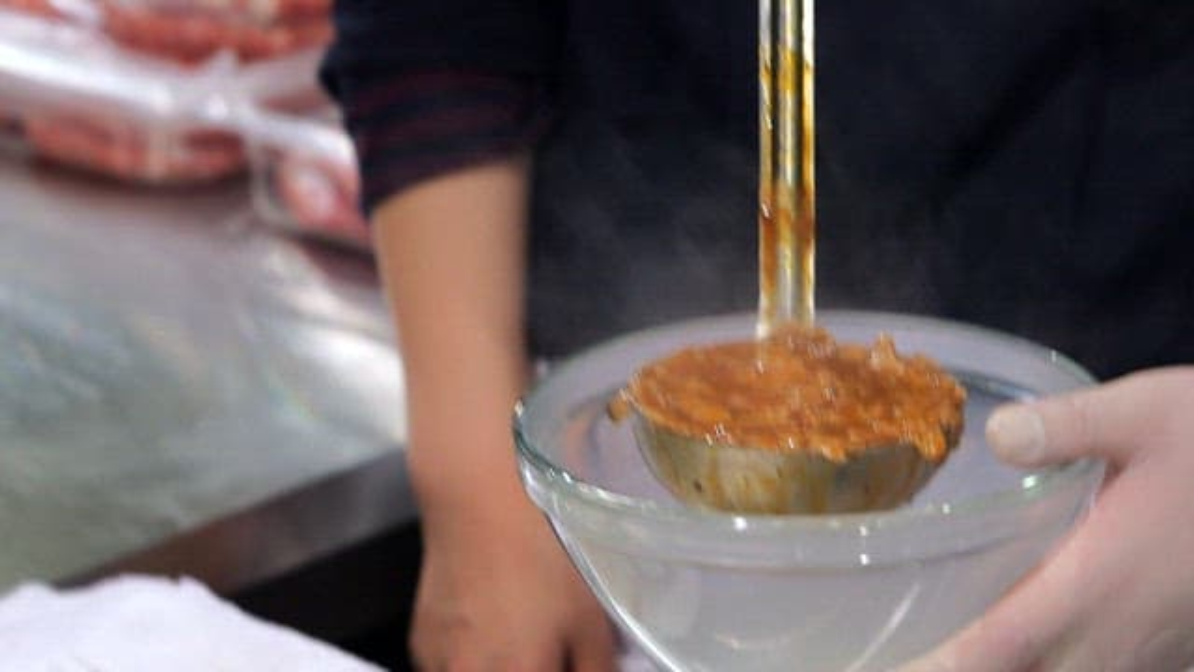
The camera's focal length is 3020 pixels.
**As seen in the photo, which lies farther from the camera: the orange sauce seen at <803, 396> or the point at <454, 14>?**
the point at <454, 14>

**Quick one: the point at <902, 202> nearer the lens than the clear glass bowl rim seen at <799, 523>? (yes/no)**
no

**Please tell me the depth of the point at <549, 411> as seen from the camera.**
103.1 centimetres

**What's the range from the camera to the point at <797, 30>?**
103.3 centimetres

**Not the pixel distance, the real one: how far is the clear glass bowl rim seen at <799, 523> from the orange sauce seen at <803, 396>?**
5.8 centimetres

